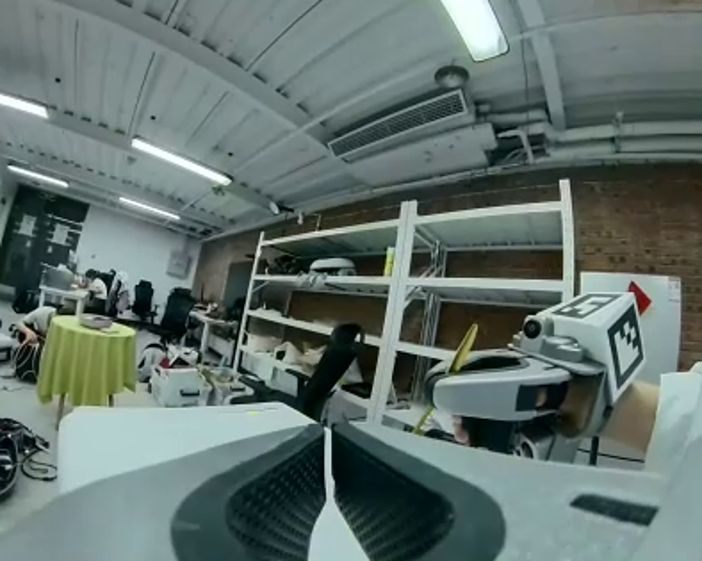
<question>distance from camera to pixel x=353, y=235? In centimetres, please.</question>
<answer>approximately 244.1cm</answer>
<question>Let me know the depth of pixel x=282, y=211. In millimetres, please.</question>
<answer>approximately 3194mm</answer>
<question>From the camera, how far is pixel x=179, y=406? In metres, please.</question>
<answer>approximately 1.877m</answer>
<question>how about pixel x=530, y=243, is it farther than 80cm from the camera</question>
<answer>yes</answer>
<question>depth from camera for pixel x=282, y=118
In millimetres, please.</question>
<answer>approximately 2148mm</answer>
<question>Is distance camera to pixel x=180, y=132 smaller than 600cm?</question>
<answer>yes</answer>
